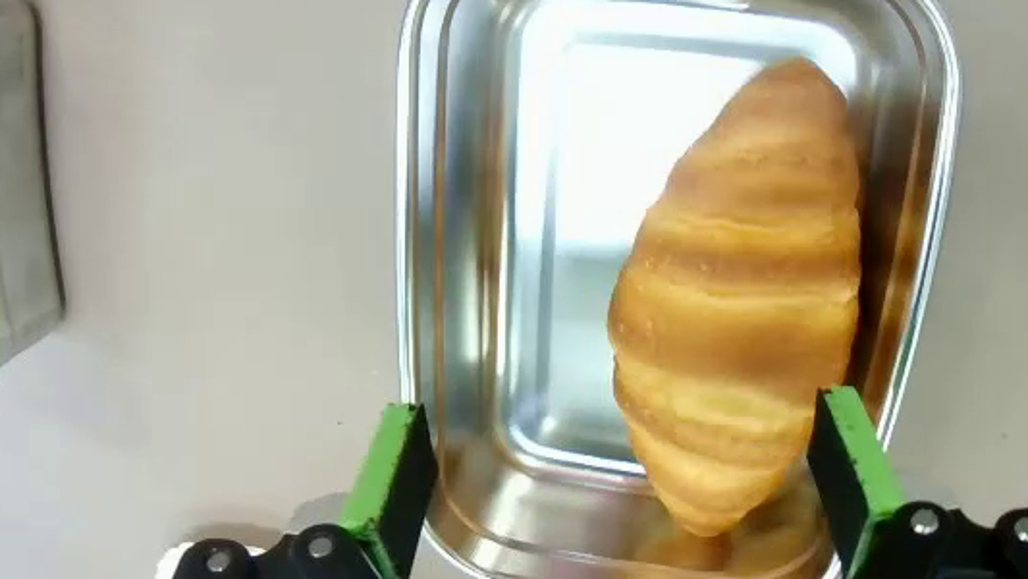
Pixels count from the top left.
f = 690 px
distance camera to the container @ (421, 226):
17.2 cm
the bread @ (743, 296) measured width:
6.5 cm
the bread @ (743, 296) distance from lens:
17.0 cm
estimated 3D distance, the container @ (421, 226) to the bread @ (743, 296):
8.3 cm
